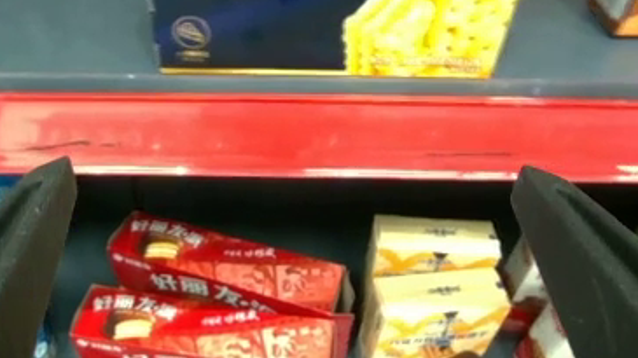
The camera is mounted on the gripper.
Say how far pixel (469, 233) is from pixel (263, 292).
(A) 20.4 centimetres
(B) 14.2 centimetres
A
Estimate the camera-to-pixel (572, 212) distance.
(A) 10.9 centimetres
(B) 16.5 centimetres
A
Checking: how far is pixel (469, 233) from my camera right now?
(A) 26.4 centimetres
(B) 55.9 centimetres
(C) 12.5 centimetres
B
